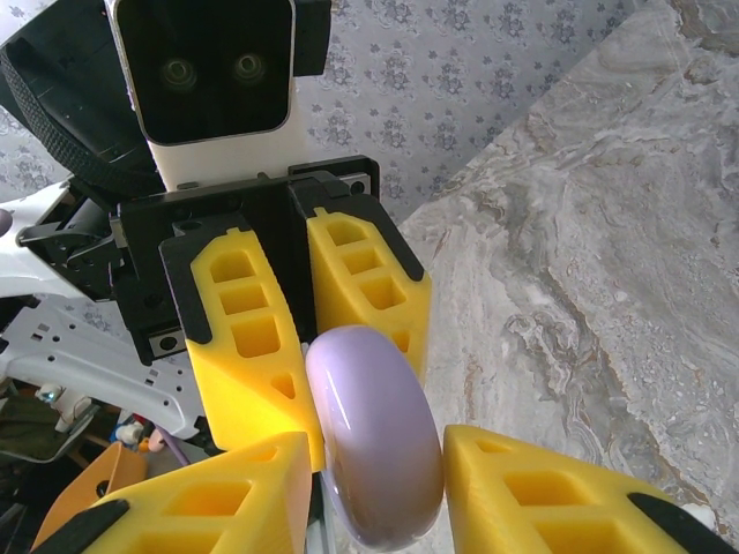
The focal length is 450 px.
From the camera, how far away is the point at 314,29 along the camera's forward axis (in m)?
0.130

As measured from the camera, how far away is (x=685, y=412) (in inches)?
12.36

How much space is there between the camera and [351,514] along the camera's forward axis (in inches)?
3.44

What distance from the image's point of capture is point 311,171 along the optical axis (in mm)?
163

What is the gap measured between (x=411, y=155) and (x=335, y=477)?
68.2 centimetres

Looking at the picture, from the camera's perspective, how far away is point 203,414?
0.460m

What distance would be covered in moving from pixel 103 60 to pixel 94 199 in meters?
0.058

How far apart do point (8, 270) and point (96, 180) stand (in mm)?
140

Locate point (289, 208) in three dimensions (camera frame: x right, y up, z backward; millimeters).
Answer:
(-27, 23, -151)

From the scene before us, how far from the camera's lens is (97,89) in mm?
186

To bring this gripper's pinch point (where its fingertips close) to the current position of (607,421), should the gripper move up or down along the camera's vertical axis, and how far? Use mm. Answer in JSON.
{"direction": "down", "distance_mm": 76}

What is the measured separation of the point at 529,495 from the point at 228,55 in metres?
0.119

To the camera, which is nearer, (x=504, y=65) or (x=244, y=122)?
(x=244, y=122)

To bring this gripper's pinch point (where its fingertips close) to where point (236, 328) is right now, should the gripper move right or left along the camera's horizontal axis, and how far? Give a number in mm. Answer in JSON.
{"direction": "left", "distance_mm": 33}

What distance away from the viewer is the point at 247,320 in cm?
10.9

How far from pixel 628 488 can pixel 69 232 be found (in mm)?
269

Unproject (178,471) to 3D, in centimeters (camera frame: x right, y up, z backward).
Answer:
(-3.1, -3.2, -7.3)

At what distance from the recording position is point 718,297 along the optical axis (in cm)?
34.2

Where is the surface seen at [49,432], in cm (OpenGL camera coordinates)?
(-179.8, -86.5, -249.2)

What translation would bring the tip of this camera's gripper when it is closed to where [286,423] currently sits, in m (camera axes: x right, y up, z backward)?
(-0.019, 0.004, -0.004)

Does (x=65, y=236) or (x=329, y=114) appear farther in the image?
(x=329, y=114)

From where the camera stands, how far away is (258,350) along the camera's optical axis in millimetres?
111

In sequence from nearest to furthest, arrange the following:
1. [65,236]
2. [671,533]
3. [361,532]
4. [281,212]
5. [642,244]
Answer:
[671,533] < [361,532] < [281,212] < [65,236] < [642,244]

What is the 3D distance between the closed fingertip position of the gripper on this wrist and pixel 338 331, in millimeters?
26

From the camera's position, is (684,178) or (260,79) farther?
(684,178)

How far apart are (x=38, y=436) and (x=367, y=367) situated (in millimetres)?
3130

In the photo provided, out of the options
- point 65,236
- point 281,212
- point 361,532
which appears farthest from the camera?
point 65,236
